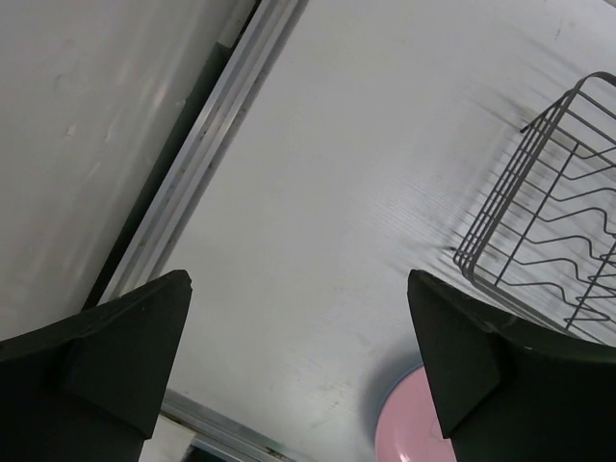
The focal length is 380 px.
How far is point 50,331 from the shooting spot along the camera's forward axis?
8.8 cm

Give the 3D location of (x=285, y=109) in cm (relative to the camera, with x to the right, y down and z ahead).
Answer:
(-3.1, -15.7, 46.4)

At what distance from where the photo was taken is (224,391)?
1.552ft

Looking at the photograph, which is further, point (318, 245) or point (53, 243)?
point (318, 245)

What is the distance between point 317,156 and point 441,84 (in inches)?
7.20

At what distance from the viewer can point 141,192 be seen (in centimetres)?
49.8

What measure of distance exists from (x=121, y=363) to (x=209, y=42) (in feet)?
1.565

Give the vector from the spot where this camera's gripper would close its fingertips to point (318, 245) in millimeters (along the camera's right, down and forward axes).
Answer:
(15, -4, 323)

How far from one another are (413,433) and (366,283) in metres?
0.202

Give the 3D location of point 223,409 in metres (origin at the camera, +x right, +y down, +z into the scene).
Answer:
(-0.110, 0.219, 0.474)

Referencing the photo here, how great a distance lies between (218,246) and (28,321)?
0.215m

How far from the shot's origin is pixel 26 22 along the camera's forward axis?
0.707 feet

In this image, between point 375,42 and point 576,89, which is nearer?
point 576,89

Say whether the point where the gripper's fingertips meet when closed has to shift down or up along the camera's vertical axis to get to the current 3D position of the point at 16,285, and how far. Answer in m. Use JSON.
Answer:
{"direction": "down", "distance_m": 0.029}

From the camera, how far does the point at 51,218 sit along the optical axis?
343mm

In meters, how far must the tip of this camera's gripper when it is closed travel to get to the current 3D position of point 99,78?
0.271

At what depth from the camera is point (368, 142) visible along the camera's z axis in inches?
18.55

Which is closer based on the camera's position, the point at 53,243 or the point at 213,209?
the point at 53,243

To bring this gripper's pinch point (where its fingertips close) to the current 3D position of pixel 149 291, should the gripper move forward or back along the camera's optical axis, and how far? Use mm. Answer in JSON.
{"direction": "back", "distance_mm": 33}

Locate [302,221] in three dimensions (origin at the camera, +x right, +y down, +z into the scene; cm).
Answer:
(-1.0, -1.8, 47.0)

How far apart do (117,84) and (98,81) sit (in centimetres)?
3.0

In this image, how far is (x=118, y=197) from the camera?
1.515 feet

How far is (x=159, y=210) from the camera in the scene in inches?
18.50

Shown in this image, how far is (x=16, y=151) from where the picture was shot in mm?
258
